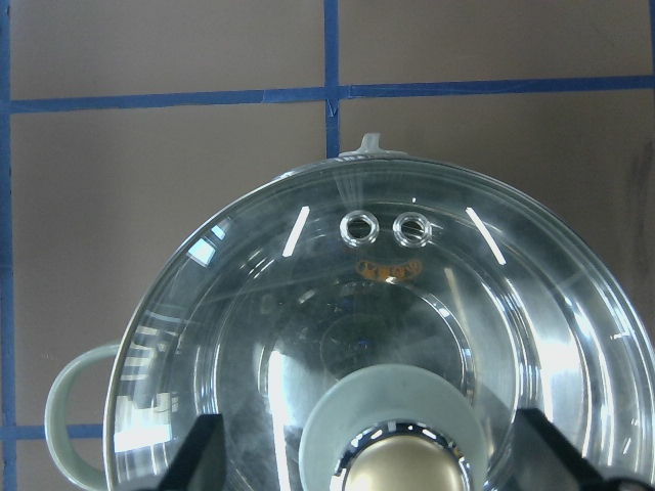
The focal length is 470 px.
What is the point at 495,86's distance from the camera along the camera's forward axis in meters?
0.348

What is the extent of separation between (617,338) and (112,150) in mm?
339

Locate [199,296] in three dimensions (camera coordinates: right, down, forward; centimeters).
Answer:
(-6.5, 2.6, 22.8)

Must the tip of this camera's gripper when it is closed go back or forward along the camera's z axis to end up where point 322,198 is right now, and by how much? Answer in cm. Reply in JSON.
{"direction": "forward", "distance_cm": 6.3}

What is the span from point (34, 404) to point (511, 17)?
1.482ft

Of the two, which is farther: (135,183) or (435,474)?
(135,183)

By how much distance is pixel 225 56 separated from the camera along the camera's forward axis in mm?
350

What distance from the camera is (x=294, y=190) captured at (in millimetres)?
216

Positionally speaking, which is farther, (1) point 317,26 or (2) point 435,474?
(1) point 317,26

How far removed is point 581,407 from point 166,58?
0.348 m

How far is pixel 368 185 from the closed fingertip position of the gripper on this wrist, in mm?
105

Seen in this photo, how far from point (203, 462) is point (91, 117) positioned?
12.22 inches

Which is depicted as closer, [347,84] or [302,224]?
[302,224]

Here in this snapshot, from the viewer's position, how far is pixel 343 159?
21.2 cm

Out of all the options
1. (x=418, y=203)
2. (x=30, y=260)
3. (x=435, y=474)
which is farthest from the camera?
(x=30, y=260)

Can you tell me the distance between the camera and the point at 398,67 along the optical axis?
349mm

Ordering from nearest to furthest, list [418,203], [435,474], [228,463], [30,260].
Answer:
1. [435,474]
2. [418,203]
3. [228,463]
4. [30,260]

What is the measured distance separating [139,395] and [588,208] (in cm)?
31.8

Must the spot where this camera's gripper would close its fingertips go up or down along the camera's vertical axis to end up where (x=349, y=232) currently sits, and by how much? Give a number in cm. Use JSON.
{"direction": "up", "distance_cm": 6.5}

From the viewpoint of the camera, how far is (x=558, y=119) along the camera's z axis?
34.7cm

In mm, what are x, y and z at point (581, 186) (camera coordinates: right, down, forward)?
(181, -41, 345)

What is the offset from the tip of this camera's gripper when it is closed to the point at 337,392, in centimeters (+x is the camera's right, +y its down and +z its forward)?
(-1.0, -0.4, 1.6)

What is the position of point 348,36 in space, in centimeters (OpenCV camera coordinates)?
(1.1, -15.3, 35.0)

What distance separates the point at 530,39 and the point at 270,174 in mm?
217

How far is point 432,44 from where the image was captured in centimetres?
35.0

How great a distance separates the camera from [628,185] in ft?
1.134

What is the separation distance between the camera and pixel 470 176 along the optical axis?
209 millimetres
